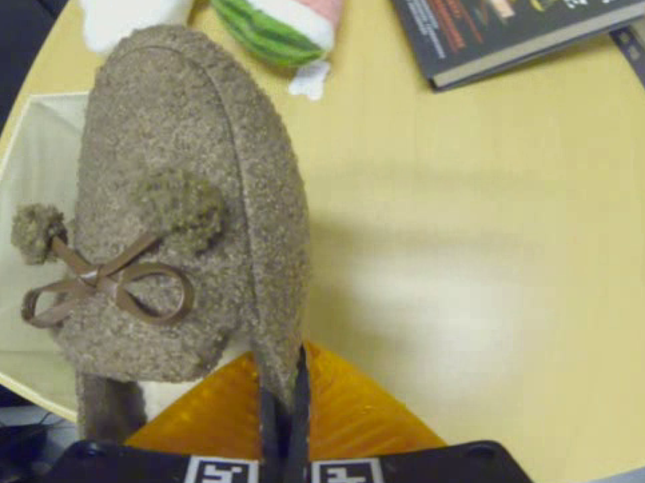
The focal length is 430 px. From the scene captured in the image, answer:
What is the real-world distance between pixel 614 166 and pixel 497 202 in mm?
146

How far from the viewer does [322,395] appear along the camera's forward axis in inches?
4.77

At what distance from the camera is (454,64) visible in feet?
1.22

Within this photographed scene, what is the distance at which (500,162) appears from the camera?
1.292 feet

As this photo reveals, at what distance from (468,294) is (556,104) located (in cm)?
24.8

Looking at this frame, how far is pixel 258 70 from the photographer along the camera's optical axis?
46.0 centimetres

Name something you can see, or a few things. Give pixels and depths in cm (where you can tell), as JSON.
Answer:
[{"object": "open storage box", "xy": [18, 191], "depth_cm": 31.3}, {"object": "pale wooden table", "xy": [570, 242], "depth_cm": 36.4}, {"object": "fuzzy brown shoe", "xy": [182, 202]}]

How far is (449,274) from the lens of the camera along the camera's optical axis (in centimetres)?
38.1

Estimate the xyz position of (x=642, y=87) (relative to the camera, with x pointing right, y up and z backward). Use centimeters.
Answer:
(38.5, 17.9, -37.0)

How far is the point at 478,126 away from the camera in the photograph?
405 millimetres

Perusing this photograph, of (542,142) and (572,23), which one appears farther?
(542,142)

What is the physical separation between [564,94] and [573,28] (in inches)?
3.66

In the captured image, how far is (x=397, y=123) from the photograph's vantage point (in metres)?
0.42

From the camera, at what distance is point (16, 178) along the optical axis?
308 mm

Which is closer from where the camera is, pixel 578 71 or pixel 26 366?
pixel 26 366

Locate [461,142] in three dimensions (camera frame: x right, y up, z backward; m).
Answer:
(0.140, 0.109, -0.405)

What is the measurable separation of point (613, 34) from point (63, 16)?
34.31 inches
